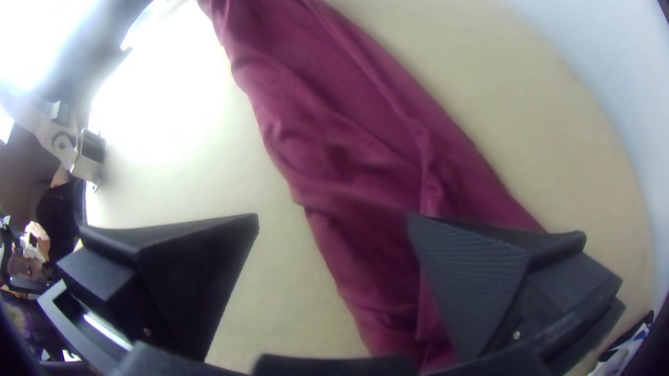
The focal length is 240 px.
Estimate the distance between the camera and the t-shirt near (348, 160).
About 16.5cm.
Which lies at a shorter distance from the camera: the surface at (318, 41) or the surface at (456, 226)?
The surface at (456, 226).
Figure out the depth difference between the surface at (168, 213) and the closer surface at (414, 146)
About 4.8cm.
